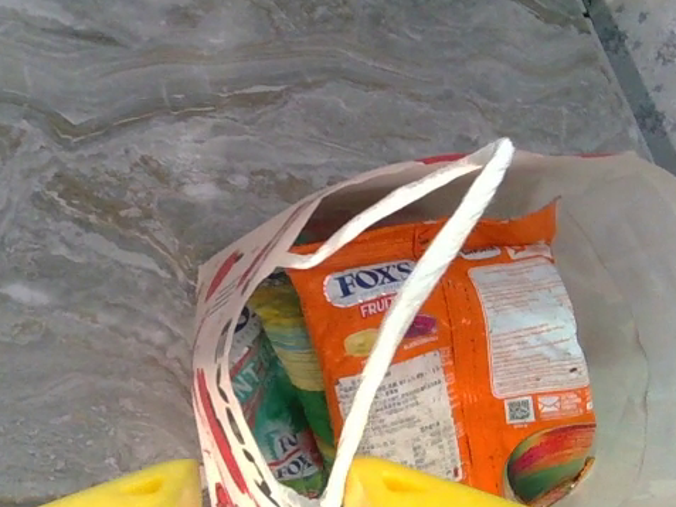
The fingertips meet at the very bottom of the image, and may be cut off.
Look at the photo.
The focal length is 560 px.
| axial distance tip to the orange packet @ x=482, y=349 | 5.2 in. |
| the orange packet @ x=482, y=349 left-right relation to gripper | Right. |
